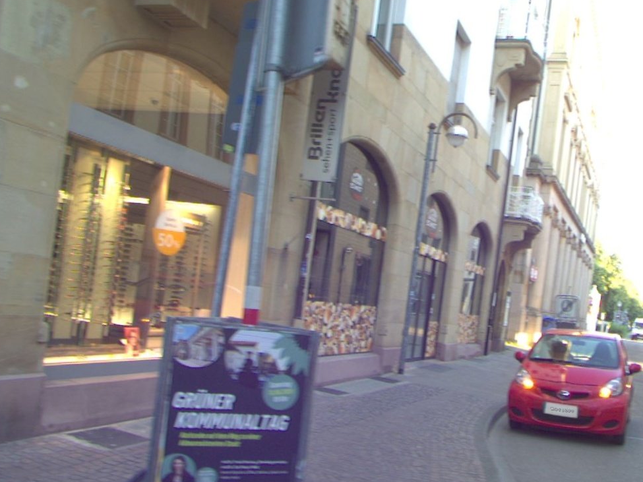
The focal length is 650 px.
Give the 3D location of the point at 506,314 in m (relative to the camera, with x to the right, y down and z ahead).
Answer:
(6.38, 2.42, 21.67)

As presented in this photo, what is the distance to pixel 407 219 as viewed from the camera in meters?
12.3

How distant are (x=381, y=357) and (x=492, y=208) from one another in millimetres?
8190

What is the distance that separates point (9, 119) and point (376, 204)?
787 centimetres

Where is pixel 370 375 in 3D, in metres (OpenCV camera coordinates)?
(0.87, 2.25, 11.21)

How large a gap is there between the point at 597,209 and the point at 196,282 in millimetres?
50732

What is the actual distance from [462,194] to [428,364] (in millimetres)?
4046

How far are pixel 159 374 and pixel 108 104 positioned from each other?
14.2ft

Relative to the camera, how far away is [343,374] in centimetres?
1031

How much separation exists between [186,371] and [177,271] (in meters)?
2.47

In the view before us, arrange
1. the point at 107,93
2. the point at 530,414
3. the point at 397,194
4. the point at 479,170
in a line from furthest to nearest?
1. the point at 479,170
2. the point at 397,194
3. the point at 107,93
4. the point at 530,414

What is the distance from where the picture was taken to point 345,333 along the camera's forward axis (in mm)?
10766

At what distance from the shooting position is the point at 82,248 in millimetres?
6373

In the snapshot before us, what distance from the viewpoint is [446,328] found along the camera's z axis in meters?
15.4

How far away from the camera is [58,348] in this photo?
6.05m

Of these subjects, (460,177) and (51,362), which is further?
(460,177)

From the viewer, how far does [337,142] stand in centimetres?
830

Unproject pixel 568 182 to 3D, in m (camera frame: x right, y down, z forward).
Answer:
(13.46, -3.08, 34.21)

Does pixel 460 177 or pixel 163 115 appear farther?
pixel 460 177

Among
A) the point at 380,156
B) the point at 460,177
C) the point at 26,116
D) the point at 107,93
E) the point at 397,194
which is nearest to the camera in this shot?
the point at 26,116

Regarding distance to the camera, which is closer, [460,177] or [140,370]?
[140,370]

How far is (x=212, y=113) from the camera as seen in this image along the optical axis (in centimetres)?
905

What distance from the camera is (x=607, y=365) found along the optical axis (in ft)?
31.6
